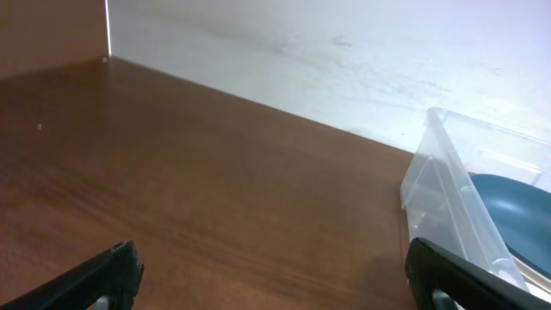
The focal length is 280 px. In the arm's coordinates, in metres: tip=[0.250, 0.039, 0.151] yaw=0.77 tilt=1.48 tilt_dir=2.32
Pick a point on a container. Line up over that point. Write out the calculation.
Container: pixel (467, 147)
Where the gripper would land: below the picture
Error right in the picture ≈ 0.314 m
Error up in the picture ≈ 0.305 m
Picture right, in the arm's axes = (cos(yaw), sin(yaw)) = (cos(0.77), sin(0.77)) = (0.718, 0.696)
Picture up, in the arm's axes = (-sin(yaw), cos(yaw)) = (-0.696, 0.718)
Move = error right · picture right + error up · picture up = 0.314 · (0.718, 0.696) + 0.305 · (-0.696, 0.718) = (0.013, 0.438) m
Target = tip + move = (0.250, 0.039) + (0.013, 0.438) = (0.263, 0.477) m
Distance to move = √(0.013² + 0.438²) = 0.438 m
Lined up to begin with (within 0.02 m)? 0.438 ≥ 0.02, so no
